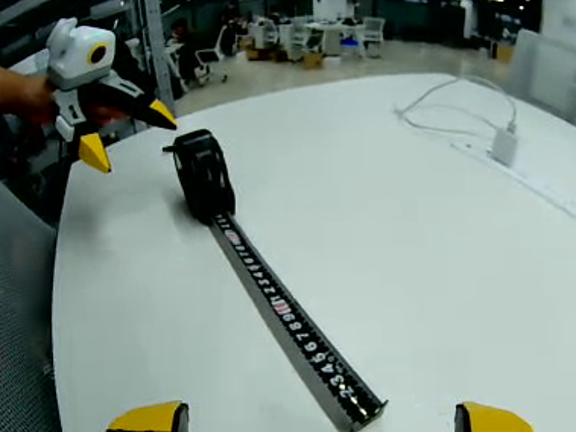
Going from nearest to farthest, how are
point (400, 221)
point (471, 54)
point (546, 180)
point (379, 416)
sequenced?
point (379, 416) → point (400, 221) → point (546, 180) → point (471, 54)

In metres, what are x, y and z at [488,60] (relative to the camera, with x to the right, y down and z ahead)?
(3.170, -2.674, 4.090)

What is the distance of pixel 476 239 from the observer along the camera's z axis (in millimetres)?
279

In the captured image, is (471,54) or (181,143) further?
(471,54)

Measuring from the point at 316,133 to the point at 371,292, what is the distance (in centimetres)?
30.7

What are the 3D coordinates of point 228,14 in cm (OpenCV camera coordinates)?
(-105.9, -336.0, 455.5)

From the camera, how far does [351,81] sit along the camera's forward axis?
744mm

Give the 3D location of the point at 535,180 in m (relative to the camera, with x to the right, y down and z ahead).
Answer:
(0.359, -0.063, 0.370)

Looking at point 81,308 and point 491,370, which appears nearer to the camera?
point 491,370

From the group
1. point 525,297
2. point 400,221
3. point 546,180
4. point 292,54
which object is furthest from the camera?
point 292,54

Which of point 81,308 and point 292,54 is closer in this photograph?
point 81,308

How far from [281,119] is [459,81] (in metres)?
0.654

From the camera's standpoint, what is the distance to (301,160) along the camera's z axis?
1.355 ft

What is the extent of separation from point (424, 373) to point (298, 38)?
4169 mm

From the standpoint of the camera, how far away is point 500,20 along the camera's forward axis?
368.5 cm

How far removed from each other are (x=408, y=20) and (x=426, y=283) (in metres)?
5.806

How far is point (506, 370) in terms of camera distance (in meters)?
0.170

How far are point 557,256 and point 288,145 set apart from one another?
1.222ft

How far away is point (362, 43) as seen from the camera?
373.2cm

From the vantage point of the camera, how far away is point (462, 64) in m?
3.729

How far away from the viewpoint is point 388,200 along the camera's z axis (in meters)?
0.336

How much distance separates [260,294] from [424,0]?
19.750ft

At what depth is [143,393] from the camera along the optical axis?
7.10 inches
